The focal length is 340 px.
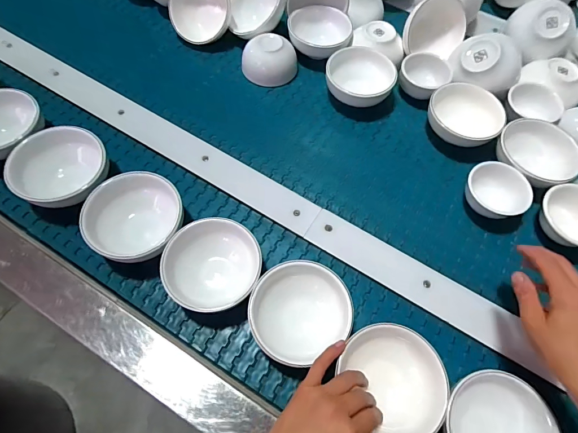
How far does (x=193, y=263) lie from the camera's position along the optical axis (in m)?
0.426

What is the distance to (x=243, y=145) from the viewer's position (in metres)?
0.548

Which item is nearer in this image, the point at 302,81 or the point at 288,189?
the point at 288,189

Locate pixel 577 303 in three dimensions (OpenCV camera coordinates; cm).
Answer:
(26.3, 7.9, 30.5)

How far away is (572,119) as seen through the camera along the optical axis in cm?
54.3

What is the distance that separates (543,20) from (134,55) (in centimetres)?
72.1

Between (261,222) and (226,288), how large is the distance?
106 millimetres

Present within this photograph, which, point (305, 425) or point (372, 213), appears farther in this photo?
point (372, 213)

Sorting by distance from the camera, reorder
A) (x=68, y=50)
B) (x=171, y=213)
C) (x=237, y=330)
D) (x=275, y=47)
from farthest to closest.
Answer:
(x=68, y=50) → (x=275, y=47) → (x=171, y=213) → (x=237, y=330)

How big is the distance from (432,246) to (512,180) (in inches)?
5.80

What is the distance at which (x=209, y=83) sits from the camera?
2.002 ft

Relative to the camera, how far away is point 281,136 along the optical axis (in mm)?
561

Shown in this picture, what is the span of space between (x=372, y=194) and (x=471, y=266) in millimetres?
169

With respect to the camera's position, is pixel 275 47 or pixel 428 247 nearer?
pixel 428 247

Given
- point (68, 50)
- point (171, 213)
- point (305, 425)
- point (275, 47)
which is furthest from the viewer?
point (68, 50)

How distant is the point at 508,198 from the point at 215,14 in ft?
1.870

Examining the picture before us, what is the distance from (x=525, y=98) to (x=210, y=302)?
59.8cm

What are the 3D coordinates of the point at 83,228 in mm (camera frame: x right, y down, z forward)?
(-247, 15, 417)

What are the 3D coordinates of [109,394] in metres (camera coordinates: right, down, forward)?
(-0.518, 0.516, 0.992)

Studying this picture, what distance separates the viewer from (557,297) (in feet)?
1.030

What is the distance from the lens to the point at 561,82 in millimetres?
573

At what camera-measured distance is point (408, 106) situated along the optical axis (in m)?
0.595

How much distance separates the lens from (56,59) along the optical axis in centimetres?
61.7
